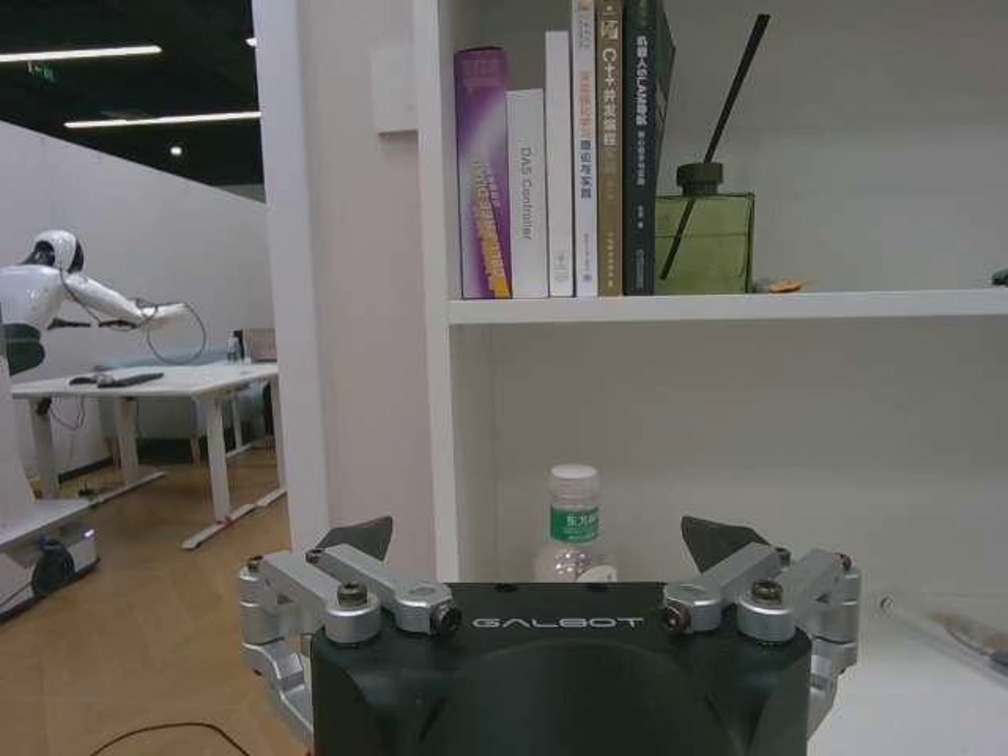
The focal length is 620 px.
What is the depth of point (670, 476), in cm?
71.2
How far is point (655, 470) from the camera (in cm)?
71.2
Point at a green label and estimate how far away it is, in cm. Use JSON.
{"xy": [569, 526], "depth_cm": 50.3}
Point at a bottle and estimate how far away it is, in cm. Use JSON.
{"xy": [572, 558], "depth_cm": 50.5}
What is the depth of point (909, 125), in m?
0.633
